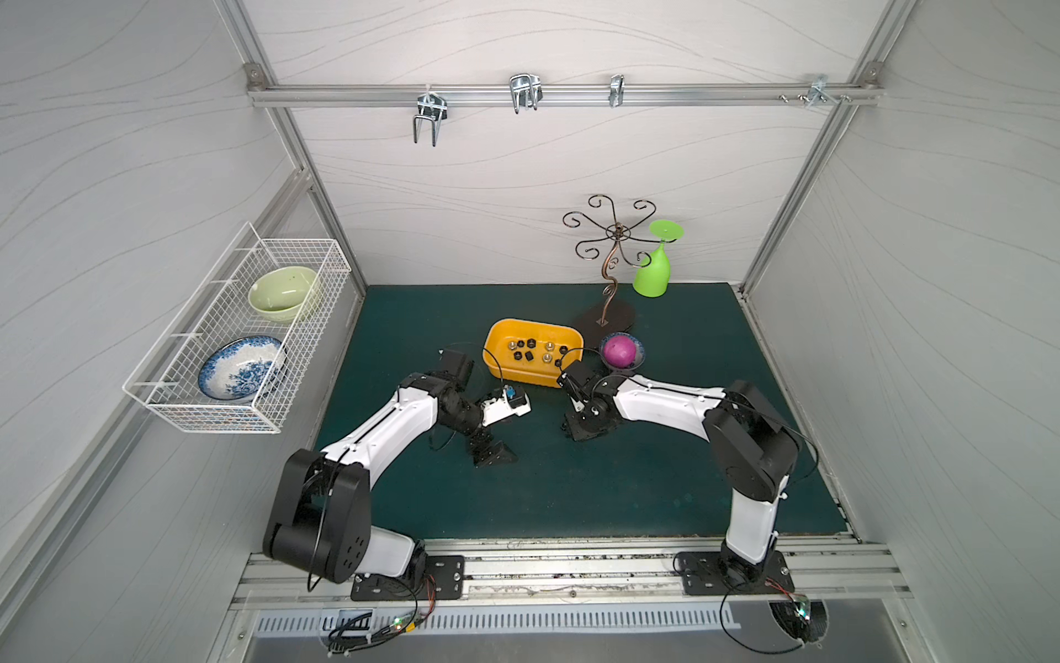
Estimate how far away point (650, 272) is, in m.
0.941
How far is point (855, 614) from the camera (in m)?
0.716
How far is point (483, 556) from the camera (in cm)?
78.6
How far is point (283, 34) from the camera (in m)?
0.765
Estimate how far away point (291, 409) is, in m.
0.630
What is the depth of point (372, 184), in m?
1.002
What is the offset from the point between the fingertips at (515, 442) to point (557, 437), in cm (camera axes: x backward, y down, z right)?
-11.6, 2.1, 9.1
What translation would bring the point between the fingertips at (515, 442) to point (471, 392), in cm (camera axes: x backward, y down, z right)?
7.3, -11.4, -7.7
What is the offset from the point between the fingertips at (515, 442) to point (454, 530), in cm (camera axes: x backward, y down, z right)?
1.2, 17.2, -12.2
